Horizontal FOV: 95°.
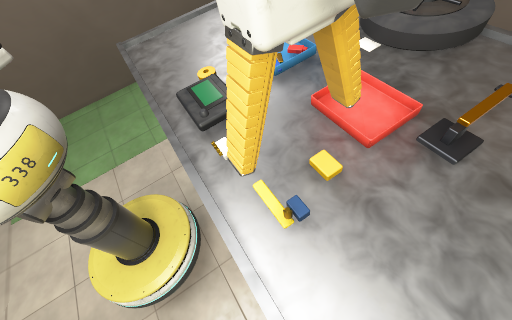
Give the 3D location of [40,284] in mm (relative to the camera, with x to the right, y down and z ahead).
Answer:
(-1132, 654, 1245)

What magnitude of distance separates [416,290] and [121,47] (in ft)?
3.578

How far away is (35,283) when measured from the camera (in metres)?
1.253

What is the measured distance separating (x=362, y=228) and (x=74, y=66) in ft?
7.629

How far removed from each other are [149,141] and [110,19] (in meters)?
0.985

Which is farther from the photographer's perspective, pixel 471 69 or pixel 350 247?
pixel 471 69

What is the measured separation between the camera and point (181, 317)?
1056 mm

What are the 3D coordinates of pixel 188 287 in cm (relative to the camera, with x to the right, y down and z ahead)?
(-31.9, 60.3, 112.1)

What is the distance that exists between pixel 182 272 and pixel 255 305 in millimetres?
355

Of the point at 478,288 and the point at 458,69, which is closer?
the point at 478,288

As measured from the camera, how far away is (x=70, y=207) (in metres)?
0.666

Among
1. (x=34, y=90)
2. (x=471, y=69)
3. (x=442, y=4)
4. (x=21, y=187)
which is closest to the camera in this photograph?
(x=21, y=187)

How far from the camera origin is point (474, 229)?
0.373 meters

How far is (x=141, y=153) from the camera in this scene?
166.5 centimetres

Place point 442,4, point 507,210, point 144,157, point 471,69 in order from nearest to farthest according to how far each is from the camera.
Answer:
point 507,210
point 471,69
point 442,4
point 144,157

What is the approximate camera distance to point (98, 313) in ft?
3.675

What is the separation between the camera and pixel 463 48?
610mm

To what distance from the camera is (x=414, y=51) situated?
0.633 metres

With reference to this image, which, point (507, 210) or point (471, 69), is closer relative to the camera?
point (507, 210)

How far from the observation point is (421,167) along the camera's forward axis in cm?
44.5

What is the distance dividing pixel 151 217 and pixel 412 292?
998mm

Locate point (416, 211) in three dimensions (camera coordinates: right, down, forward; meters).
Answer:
(0.272, 0.087, 0.402)

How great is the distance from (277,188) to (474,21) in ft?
2.080
